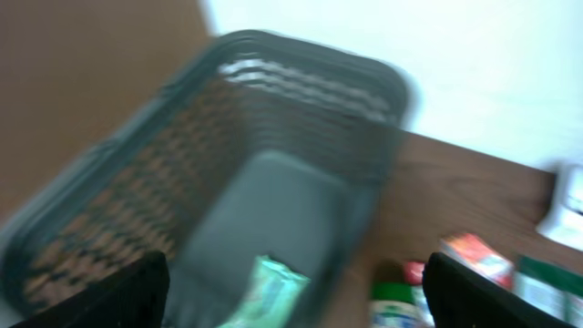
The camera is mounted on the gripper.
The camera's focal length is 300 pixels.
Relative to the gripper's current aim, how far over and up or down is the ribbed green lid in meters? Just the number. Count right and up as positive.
[0.139, -0.286]
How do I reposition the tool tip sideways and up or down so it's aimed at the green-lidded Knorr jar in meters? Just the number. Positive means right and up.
[0.139, -0.292]
